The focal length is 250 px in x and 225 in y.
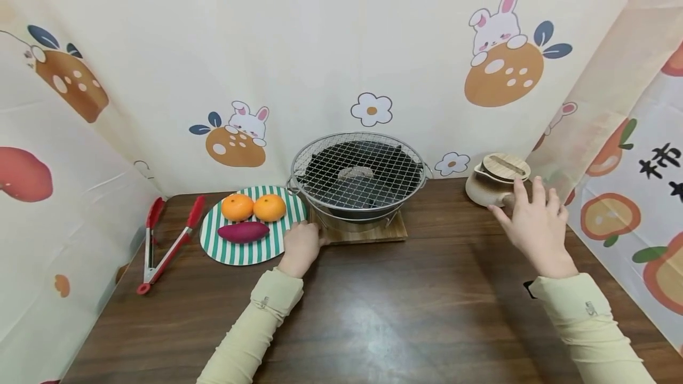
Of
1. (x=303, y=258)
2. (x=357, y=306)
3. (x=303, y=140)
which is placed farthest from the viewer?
(x=303, y=140)

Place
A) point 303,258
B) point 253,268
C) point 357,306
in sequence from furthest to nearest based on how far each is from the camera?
point 253,268 → point 357,306 → point 303,258

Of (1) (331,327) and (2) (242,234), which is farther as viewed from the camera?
(2) (242,234)

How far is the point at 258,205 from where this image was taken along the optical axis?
0.576 meters

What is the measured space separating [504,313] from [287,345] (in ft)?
1.297

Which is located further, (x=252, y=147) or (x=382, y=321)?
(x=252, y=147)

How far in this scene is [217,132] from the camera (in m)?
0.533

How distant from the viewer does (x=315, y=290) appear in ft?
1.606

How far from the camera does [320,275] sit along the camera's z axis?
513mm

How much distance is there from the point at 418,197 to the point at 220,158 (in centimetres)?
50.7

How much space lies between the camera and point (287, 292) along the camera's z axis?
0.373 m

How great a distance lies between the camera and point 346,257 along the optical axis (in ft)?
1.757

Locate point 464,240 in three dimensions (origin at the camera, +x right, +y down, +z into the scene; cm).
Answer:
(27.7, 12.0, 55.8)

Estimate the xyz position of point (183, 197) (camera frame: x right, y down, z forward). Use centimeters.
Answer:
(-43.2, 1.7, 67.7)

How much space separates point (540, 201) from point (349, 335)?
1.340 ft

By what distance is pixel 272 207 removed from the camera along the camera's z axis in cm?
57.9

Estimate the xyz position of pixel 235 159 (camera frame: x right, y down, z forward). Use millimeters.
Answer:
(-251, -86, 586)

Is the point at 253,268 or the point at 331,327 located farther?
the point at 253,268

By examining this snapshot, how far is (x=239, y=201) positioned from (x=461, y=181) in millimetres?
587

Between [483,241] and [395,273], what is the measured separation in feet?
0.734

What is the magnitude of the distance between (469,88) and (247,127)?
0.458m

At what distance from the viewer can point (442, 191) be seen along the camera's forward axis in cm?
67.0

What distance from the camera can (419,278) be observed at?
50.0 centimetres
